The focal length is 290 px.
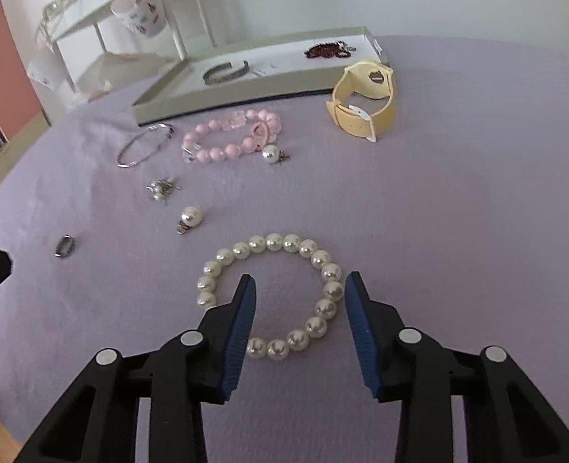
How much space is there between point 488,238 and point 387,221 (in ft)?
0.20

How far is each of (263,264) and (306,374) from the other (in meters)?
0.06

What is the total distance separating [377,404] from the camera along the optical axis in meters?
0.10

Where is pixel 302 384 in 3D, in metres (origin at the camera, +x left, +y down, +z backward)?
(-0.007, 0.064, -0.111)

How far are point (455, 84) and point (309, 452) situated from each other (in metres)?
0.33

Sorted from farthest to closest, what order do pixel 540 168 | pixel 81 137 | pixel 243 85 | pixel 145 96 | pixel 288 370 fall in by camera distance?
pixel 81 137, pixel 145 96, pixel 243 85, pixel 540 168, pixel 288 370

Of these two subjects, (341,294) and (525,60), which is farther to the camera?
(525,60)

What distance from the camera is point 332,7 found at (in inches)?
24.16

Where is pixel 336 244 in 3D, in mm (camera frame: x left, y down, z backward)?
(-27, 7, -152)

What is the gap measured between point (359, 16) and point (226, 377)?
856mm

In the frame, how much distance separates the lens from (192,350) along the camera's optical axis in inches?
2.94

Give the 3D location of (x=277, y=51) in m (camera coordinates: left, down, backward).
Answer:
(0.014, -0.269, -0.382)

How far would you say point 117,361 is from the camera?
0.07 meters

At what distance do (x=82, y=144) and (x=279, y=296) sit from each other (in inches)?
15.42

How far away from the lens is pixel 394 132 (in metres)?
0.20

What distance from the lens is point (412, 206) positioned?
157 millimetres

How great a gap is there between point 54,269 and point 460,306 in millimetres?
280

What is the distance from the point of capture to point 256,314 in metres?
0.14

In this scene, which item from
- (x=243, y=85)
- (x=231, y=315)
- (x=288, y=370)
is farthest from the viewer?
(x=243, y=85)

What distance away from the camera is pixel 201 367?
72 mm

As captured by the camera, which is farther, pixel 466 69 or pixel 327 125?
pixel 466 69

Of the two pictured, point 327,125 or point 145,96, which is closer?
point 327,125

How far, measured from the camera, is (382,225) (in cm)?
15.3
